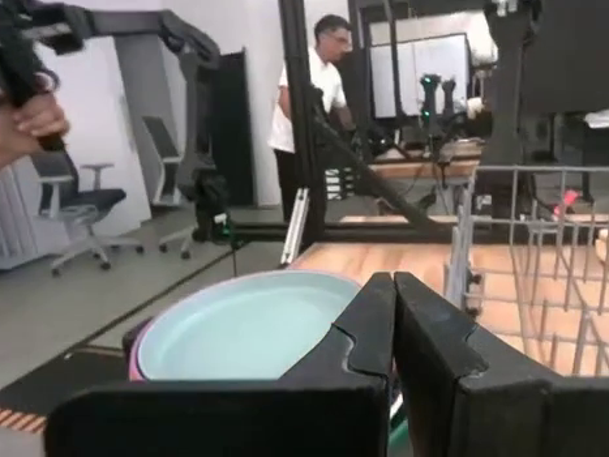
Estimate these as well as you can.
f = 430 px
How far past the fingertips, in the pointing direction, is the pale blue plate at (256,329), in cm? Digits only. 21.8
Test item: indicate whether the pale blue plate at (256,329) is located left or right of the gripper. left
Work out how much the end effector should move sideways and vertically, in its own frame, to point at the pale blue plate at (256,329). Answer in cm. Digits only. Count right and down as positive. (-10.5, 16.7)
